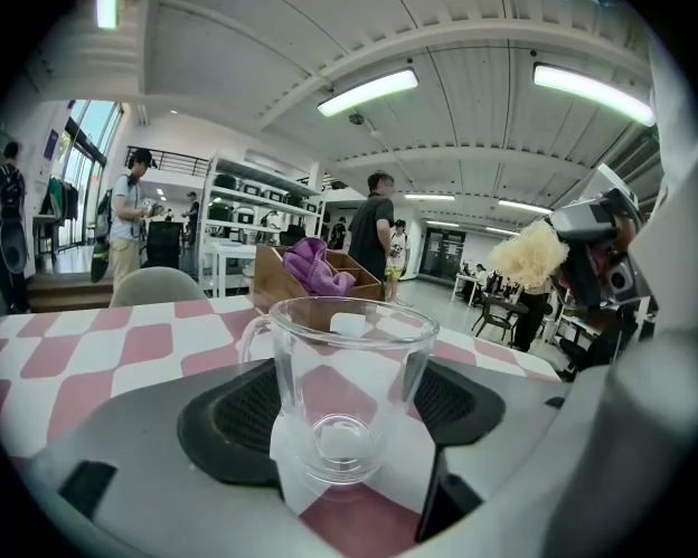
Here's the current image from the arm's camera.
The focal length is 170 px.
Input: Which is closer to the camera if you compare point (482, 190) and point (346, 138)?
Output: point (346, 138)
Input: Is point (307, 200) nearer to the point the photo was taken from than point (490, 239)?
Output: Yep
Input: Quick one: point (340, 306) or point (349, 160), which is farther out from the camera?
Output: Point (349, 160) sits farther back.
